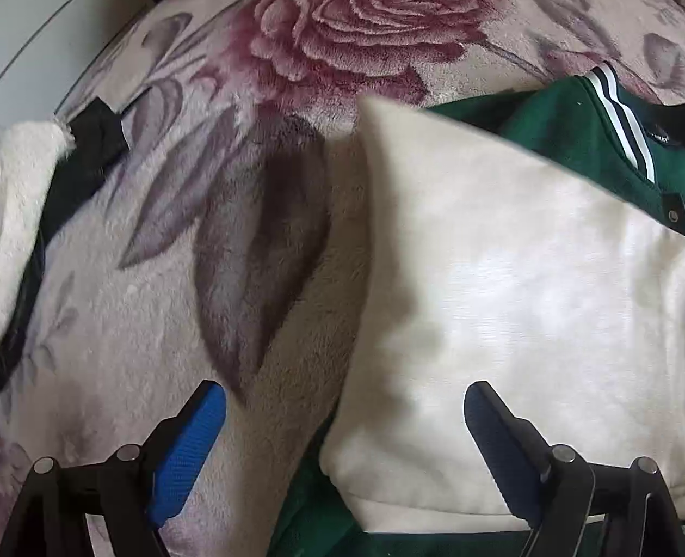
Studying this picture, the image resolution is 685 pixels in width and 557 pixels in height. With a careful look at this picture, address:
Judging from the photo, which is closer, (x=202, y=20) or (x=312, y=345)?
(x=312, y=345)

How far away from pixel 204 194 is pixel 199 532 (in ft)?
0.766

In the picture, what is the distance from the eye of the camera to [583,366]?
13.8 centimetres

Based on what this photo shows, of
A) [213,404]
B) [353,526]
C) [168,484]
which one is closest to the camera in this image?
[168,484]

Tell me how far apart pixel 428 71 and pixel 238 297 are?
9.31 inches

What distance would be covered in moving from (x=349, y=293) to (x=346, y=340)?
26 millimetres

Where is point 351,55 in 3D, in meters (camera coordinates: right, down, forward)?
(0.008, -0.208, 0.265)

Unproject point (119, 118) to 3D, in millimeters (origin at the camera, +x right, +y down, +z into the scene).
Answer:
(-279, -204, 321)

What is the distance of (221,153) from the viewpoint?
244 millimetres

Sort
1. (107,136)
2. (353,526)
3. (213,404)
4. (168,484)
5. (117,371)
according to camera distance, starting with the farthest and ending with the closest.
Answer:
(107,136), (117,371), (353,526), (213,404), (168,484)

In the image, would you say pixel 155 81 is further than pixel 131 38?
No

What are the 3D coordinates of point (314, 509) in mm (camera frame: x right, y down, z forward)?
(-14, 115, 140)

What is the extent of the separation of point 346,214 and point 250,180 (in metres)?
0.078

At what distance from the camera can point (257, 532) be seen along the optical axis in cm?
14.4

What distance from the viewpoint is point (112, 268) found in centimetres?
23.0

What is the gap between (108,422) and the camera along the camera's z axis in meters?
0.183

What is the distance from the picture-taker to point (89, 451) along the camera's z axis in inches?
7.05

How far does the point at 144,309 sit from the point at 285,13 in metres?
0.390

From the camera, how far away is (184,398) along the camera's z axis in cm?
17.9

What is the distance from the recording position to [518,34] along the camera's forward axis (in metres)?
0.253

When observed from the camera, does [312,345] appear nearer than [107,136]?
Yes

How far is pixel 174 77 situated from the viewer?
0.324 metres

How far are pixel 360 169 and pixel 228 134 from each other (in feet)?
0.401
